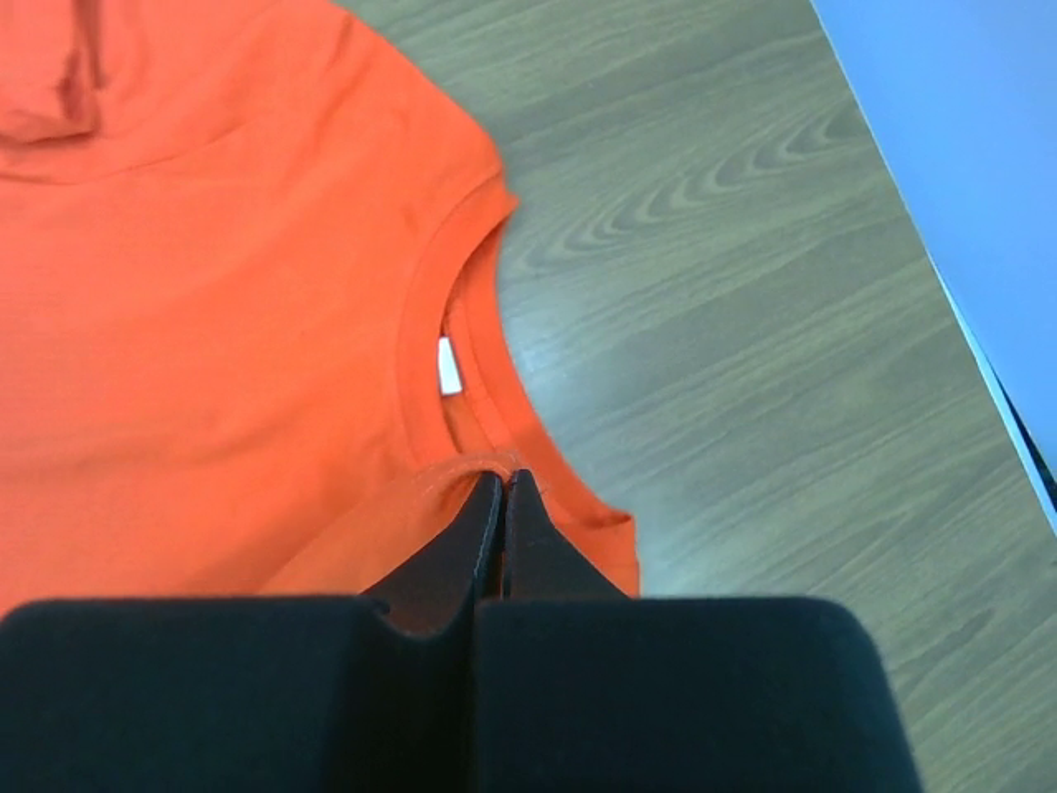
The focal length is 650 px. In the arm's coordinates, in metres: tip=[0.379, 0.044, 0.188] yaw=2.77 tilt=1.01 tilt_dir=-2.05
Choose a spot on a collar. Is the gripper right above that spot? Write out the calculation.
Collar: pixel (421, 356)
Going straight down, the gripper lands at: (462, 487)
Error right in the image: about -0.020 m
Error up in the image: about 0.061 m
Image right, in the arm's axes = (cos(yaw), sin(yaw)) = (cos(2.77), sin(2.77)) = (-0.932, 0.363)
Image up, in the arm's axes = (-sin(yaw), cos(yaw)) = (-0.363, -0.932)
Move = error right * image right + error up * image up = -0.020 * (-0.932, 0.363) + 0.061 * (-0.363, -0.932) = (-0.004, -0.064) m
New position = tip + move = (0.379, 0.044) + (-0.004, -0.064) = (0.375, -0.020) m
Distance to move = sqrt((-0.004)^2 + (-0.064)^2) = 0.064 m
Lined up (within 0.02 m)? 0.064 >= 0.02, so no
